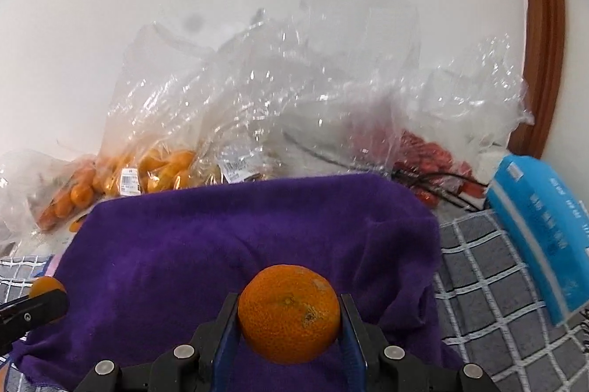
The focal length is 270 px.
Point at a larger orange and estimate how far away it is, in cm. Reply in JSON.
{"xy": [287, 306], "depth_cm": 9.5}
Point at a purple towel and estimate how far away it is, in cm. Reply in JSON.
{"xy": [150, 267], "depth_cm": 23.4}
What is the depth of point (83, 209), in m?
0.333
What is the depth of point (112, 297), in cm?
21.2
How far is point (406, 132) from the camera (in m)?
0.292
